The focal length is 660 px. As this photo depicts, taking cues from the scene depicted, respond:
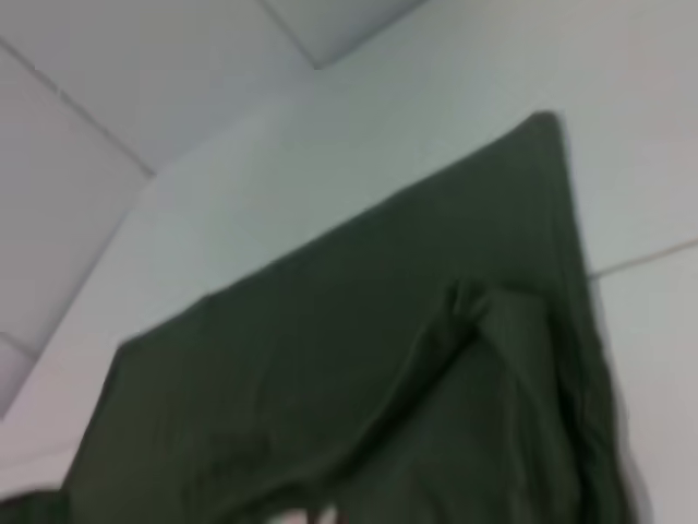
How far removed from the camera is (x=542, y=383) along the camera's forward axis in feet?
1.055

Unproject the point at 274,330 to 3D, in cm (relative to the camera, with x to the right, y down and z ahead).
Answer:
(-6.8, 5.6, 55.4)

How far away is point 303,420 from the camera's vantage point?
449mm

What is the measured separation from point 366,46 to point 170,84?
31.9 cm

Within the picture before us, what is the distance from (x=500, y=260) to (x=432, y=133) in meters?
0.216

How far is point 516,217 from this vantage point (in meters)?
0.447

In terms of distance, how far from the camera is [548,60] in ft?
1.850

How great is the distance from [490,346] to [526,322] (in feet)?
0.107

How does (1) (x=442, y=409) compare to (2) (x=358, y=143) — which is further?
(2) (x=358, y=143)

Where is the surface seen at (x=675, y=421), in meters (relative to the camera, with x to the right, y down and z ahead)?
(0.138, 0.068, 0.287)

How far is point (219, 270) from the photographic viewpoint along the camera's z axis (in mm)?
712

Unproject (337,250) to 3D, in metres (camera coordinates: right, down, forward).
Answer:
(-0.016, -0.012, 0.575)

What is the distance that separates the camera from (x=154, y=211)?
1020mm

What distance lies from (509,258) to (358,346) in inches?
4.80

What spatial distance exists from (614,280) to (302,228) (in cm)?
35.1

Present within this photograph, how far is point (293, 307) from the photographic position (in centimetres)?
55.9

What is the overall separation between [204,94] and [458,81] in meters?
0.503

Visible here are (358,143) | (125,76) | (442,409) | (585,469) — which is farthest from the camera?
(125,76)

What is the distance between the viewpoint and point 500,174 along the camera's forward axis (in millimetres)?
495

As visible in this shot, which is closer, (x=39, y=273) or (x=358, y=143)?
(x=358, y=143)

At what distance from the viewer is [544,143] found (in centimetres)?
48.3

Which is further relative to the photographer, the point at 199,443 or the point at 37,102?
the point at 37,102

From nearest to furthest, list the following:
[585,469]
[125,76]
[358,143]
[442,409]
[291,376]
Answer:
1. [585,469]
2. [442,409]
3. [291,376]
4. [358,143]
5. [125,76]
